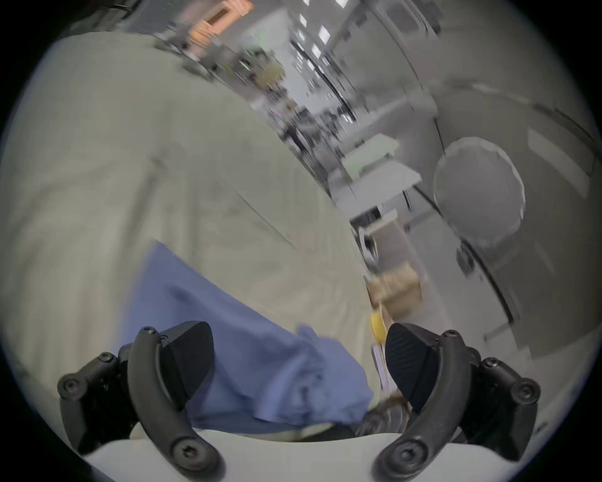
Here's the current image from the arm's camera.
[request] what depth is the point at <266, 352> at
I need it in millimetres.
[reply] 193
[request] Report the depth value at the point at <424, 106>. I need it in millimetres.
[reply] 2841
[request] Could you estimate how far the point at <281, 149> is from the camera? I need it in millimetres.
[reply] 824
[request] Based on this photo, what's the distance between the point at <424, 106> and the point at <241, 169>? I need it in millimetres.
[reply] 5125
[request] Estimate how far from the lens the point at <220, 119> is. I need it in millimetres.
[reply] 418
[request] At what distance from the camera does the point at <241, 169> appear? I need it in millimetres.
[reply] 382
